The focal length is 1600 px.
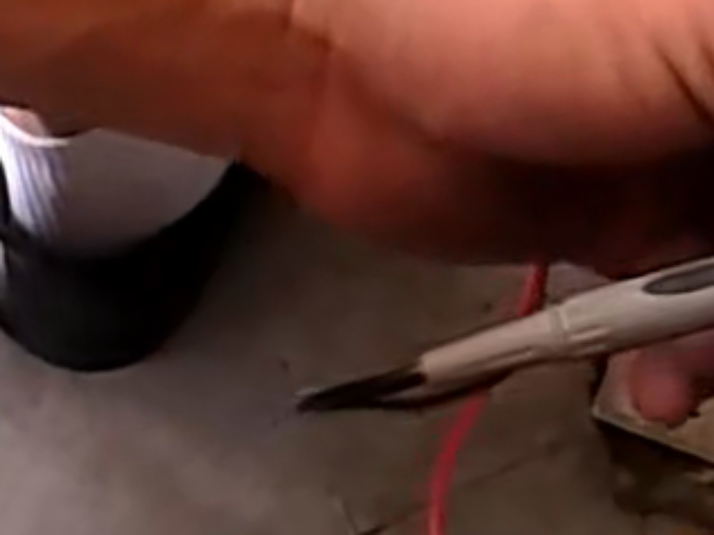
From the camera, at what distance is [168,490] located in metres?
0.680

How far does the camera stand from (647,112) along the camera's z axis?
0.237m

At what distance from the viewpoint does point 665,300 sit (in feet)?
0.774

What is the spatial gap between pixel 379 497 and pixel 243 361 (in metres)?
0.082

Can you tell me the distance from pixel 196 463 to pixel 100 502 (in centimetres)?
4.3

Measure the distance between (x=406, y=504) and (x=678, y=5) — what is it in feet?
1.512

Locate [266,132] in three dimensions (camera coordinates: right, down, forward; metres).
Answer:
(-0.015, -0.022, 0.268)

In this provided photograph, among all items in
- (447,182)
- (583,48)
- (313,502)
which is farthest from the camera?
(313,502)

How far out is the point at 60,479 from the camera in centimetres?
68.4

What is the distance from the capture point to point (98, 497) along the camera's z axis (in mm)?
682

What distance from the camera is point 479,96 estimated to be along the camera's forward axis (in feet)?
0.790

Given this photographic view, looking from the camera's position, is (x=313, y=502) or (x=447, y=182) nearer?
(x=447, y=182)

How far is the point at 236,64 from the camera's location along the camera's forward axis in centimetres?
25.9

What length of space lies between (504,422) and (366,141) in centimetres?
41.6

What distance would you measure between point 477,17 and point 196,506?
47.3 cm

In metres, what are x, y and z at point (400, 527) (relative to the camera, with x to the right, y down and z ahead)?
(0.018, 0.108, 0.667)

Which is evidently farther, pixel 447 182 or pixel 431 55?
pixel 447 182

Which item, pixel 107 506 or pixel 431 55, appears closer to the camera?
pixel 431 55

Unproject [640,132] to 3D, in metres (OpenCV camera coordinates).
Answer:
(0.043, -0.021, 0.243)

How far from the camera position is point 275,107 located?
0.264 m

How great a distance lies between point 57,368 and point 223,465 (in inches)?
3.19

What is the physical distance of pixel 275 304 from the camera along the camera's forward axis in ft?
2.259

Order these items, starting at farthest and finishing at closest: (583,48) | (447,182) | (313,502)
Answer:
(313,502)
(447,182)
(583,48)
